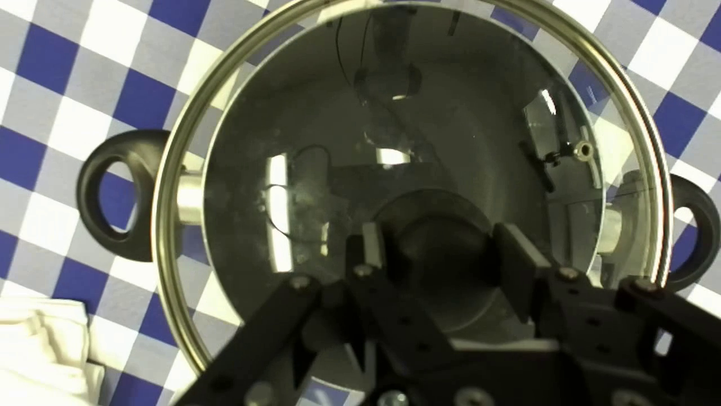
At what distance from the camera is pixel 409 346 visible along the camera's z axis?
0.289 ft

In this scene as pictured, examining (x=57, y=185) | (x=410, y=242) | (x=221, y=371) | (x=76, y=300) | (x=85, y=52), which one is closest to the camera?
(x=221, y=371)

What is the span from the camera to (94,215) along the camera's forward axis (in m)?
0.24

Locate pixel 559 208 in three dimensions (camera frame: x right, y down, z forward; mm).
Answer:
(102, 2, 213)

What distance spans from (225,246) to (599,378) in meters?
0.17

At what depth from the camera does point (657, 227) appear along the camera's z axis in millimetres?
209

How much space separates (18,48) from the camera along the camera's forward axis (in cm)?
32.8

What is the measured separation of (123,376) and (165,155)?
296 millimetres

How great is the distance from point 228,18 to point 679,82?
36.9 cm

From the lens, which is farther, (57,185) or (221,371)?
(57,185)

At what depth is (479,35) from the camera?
20.3 centimetres

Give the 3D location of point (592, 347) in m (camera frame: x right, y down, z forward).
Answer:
(0.050, 0.031, 0.089)

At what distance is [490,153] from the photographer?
21.4cm

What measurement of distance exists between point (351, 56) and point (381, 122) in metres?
0.04

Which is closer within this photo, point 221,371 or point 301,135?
point 221,371

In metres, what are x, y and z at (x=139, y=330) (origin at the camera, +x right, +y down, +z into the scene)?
(-0.203, 0.116, 0.380)

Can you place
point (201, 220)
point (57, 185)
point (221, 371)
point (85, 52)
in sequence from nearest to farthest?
1. point (221, 371)
2. point (201, 220)
3. point (85, 52)
4. point (57, 185)

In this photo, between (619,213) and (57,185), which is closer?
(619,213)

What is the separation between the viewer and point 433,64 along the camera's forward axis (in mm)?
207

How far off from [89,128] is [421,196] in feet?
1.01

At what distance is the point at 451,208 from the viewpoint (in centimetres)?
16.3

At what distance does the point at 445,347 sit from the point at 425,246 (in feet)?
0.21

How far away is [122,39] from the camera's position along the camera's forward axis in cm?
32.7
